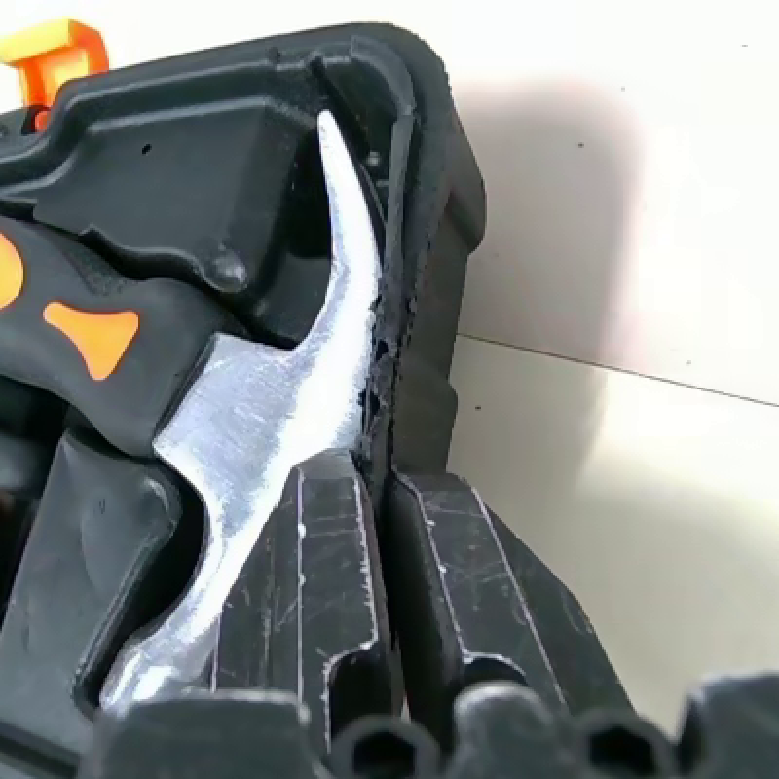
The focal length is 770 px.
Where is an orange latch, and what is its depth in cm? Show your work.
Location: (51, 53)
Edges: (20, 75), (97, 33)
Size in the image = sqrt((97 - 20)^2 + (75 - 33)^2) = 88 px
True size ≈ 1.9 cm
Depth = focal length * true size / size in the image = 770 * 1.9 / 88 = 16.6 cm
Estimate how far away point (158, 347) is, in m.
0.131
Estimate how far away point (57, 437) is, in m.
0.164
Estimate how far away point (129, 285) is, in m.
0.139
